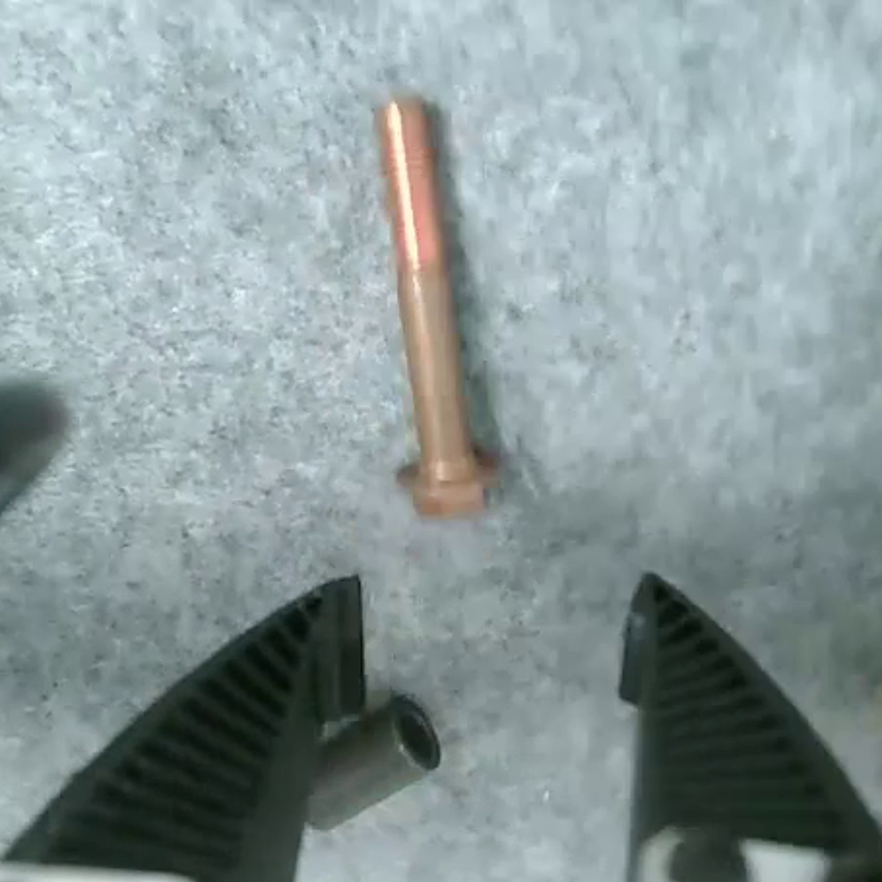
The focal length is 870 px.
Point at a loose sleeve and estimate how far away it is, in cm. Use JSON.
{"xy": [377, 755], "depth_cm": 19.8}
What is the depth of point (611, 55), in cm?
14.4
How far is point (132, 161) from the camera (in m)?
0.15
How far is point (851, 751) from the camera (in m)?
0.21
